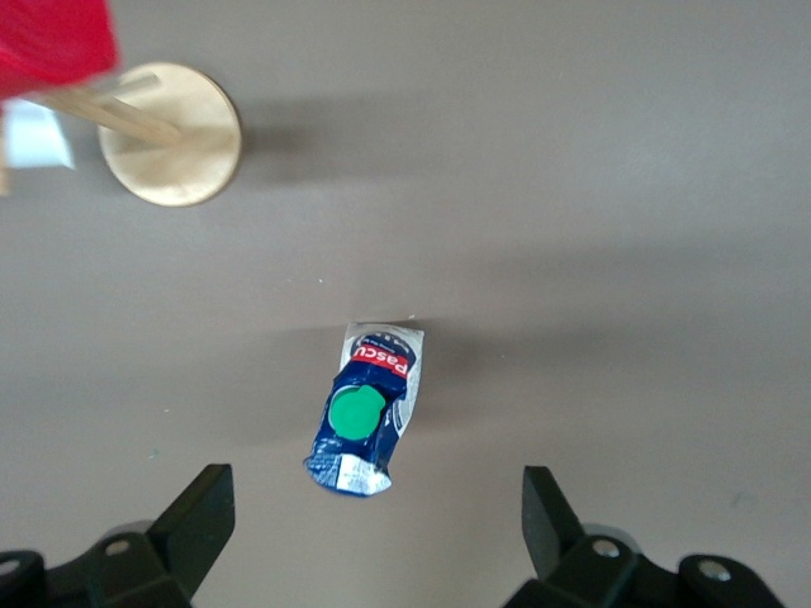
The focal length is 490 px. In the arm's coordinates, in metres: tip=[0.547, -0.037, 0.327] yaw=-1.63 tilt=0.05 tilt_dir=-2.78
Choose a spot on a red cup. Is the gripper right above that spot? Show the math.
Red cup: pixel (51, 46)
Going straight down, the gripper lands at: (389, 375)
Offset right in the picture ≈ -0.121 m
Offset up in the picture ≈ 0.159 m
Picture right, in the arm's axes = (cos(yaw), sin(yaw)) = (cos(-1.63), sin(-1.63)) = (-0.059, -0.998)
Picture up, in the arm's axes = (-sin(yaw), cos(yaw)) = (0.998, -0.059)
Move = offset right × picture right + offset up × picture up = -0.121 × (-0.059, -0.998) + 0.159 × (0.998, -0.059) = (0.166, 0.111) m
Goal = tip + move = (0.547, -0.037) + (0.166, 0.111) = (0.713, 0.074) m
Length of the move = √(0.166² + 0.111²) = 0.200 m
Lined up (within 0.02 m)? 0.200 ≥ 0.02, so no
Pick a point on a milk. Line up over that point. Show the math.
Milk: pixel (368, 408)
Going straight down, the gripper lands at: (389, 375)
Offset right in the picture ≈ -0.013 m
Offset up in the picture ≈ -0.017 m
Picture right, in the arm's axes = (cos(yaw), sin(yaw)) = (cos(-1.63), sin(-1.63)) = (-0.059, -0.998)
Picture up, in the arm's axes = (-sin(yaw), cos(yaw)) = (0.998, -0.059)
Move = offset right × picture right + offset up × picture up = -0.013 × (-0.059, -0.998) + (-0.017) × (0.998, -0.059) = (-0.016, 0.014) m
Goal = tip + move = (0.547, -0.037) + (-0.016, 0.014) = (0.531, -0.023) m
Length of the move = √((-0.016)² + 0.014²) = 0.021 m
Lined up before the move (within 0.02 m)? 0.021 ≥ 0.02, so no
